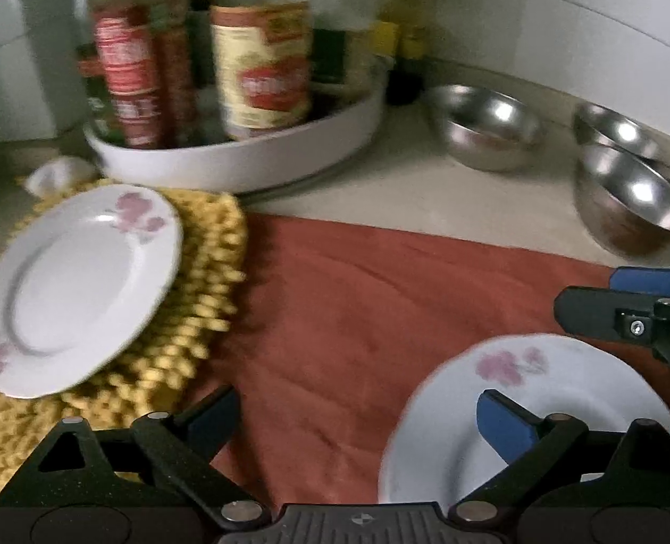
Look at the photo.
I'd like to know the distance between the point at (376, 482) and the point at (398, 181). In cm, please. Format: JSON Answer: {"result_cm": 23.9}
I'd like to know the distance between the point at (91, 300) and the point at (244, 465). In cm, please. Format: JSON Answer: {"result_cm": 14.6}
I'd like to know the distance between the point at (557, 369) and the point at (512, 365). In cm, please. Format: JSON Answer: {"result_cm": 2.8}
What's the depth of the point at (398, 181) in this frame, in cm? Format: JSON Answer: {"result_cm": 32.7}
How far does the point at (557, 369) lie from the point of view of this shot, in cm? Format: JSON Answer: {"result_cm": 18.8}
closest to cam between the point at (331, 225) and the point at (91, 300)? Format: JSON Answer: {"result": "point at (91, 300)"}
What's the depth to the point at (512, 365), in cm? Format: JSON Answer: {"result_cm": 19.1}
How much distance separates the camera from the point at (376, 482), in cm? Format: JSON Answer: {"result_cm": 16.9}
